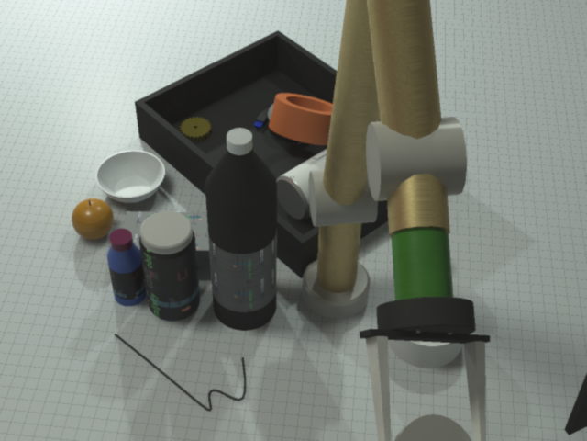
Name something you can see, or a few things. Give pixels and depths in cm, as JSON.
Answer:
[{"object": "jar", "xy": [170, 265], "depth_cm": 125.4}, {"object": "gear", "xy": [195, 129], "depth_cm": 160.0}]

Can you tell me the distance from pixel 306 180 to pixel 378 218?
12.2cm

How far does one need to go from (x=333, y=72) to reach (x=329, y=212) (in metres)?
0.47

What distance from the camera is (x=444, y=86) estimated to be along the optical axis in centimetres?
171.0

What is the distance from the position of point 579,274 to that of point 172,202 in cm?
61.3

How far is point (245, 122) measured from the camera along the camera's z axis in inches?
64.20

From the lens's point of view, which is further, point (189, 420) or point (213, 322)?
point (213, 322)

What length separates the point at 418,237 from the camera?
0.84 metres

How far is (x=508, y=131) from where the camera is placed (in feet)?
5.34

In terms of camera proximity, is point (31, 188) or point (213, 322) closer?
point (213, 322)

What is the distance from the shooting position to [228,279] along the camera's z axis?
1.26 m

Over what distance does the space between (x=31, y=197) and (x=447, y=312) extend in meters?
0.88

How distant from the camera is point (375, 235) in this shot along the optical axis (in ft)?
4.79

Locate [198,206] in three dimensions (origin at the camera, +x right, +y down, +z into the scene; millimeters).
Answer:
(-145, -22, 1497)

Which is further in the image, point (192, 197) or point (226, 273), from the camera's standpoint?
point (192, 197)

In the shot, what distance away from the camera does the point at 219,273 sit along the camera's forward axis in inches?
49.81

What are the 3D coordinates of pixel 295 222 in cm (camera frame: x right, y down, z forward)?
(0.3, 0.3, 147.2)

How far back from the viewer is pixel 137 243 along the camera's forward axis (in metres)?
1.35
